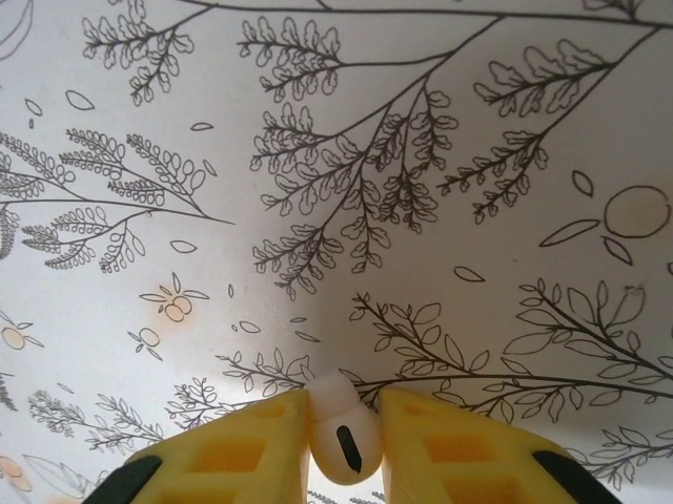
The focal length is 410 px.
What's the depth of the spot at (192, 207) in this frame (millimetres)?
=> Roughly 87 millimetres.
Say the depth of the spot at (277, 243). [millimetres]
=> Roughly 85 millimetres.
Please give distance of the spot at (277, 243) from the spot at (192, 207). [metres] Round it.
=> Roughly 0.02 metres.
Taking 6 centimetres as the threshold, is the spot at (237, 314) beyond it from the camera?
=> Yep.
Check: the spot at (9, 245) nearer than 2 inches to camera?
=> Nope.
